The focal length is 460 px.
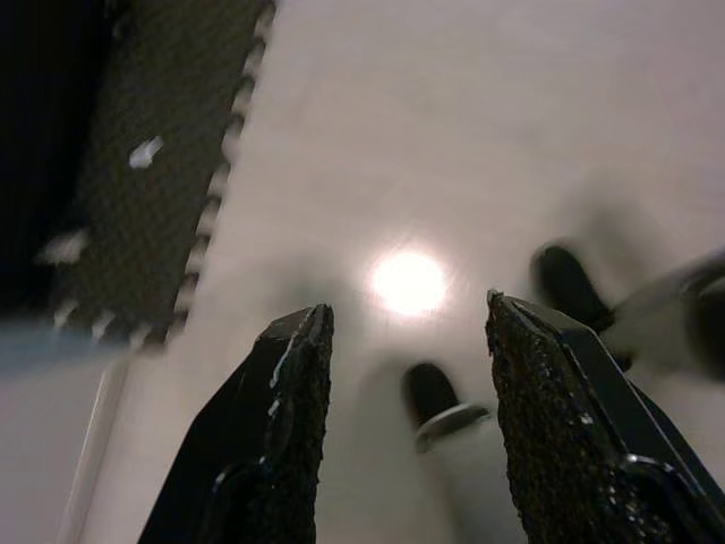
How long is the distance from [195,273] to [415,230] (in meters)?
0.324

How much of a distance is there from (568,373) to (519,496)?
0.032m

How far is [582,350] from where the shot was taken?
0.073 m

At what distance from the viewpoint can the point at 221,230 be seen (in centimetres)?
66.6

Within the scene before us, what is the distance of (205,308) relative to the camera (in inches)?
25.78

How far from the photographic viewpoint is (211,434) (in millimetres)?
65

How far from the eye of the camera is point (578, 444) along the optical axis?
2.49 inches

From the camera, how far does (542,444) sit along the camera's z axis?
75 mm

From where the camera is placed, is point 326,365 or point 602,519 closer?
point 602,519

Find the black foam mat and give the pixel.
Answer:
(159, 171)

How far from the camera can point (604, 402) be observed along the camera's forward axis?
64mm

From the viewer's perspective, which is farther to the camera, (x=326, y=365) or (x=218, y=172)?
(x=218, y=172)

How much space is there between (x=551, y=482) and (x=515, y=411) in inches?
0.70

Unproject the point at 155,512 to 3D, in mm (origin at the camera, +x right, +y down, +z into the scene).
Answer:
(-26, 30, 57)

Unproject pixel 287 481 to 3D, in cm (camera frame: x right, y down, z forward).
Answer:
(-1.1, 2.9, 6.5)

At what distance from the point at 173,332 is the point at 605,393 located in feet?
2.171

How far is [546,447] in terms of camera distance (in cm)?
7.3
